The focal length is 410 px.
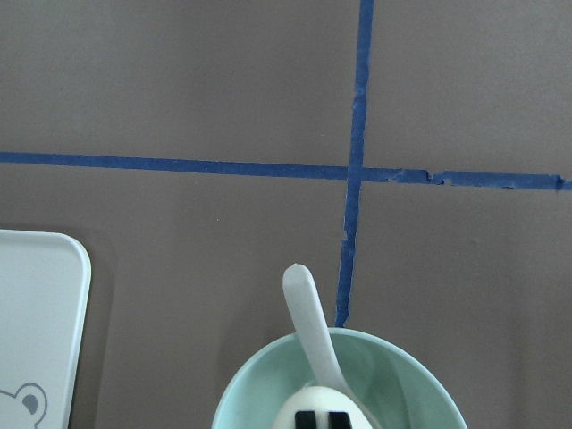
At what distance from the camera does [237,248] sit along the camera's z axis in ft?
0.990

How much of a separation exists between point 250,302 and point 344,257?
7.3 cm

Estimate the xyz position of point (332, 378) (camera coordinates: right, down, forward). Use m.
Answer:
(0.025, 0.092, 0.229)

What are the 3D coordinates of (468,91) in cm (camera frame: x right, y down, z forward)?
(12.4, -8.3, 28.2)

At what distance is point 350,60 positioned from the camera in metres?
0.306

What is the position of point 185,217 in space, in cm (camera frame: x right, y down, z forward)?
(-7.8, 0.3, 31.6)

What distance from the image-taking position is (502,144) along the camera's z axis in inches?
10.66

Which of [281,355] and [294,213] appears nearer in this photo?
[281,355]

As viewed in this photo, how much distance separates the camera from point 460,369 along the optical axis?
0.254 metres

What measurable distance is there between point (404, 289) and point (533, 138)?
0.128 meters

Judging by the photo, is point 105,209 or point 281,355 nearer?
point 281,355

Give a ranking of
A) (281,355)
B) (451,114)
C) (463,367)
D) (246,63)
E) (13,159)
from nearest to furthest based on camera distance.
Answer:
1. (281,355)
2. (463,367)
3. (451,114)
4. (246,63)
5. (13,159)

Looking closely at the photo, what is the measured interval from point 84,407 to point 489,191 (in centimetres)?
32.7

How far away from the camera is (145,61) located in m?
0.351

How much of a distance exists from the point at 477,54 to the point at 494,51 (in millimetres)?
11

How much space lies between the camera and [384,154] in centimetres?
28.8

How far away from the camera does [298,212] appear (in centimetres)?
29.5

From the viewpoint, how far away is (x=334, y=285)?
28.0cm

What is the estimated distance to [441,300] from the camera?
0.263 metres

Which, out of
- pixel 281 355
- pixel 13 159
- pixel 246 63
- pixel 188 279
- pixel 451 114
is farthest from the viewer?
pixel 13 159

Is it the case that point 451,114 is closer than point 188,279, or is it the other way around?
point 451,114

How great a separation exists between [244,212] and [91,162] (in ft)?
0.472

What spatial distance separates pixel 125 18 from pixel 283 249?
25.3 cm
